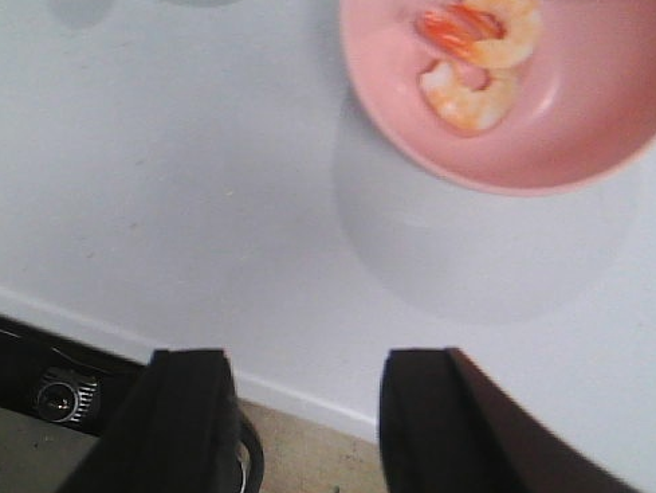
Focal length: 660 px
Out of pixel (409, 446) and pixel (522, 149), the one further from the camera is pixel (522, 149).
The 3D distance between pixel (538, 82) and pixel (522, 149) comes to 0.033 m.
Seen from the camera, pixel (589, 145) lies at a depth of 0.261 m.
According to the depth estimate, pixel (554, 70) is 0.291 m from the camera.
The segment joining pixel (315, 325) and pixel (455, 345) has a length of 0.060 m.
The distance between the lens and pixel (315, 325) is 0.285 m.
